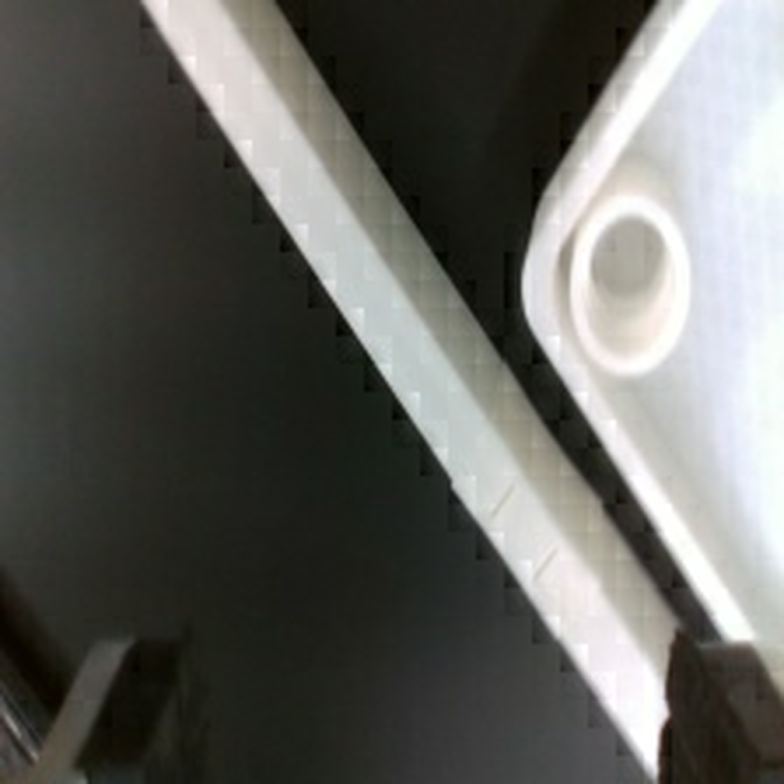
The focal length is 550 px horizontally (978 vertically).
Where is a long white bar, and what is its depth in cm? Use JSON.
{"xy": [243, 57], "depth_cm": 18.5}
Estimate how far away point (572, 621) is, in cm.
20.2
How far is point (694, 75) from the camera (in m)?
0.167
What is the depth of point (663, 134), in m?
0.174
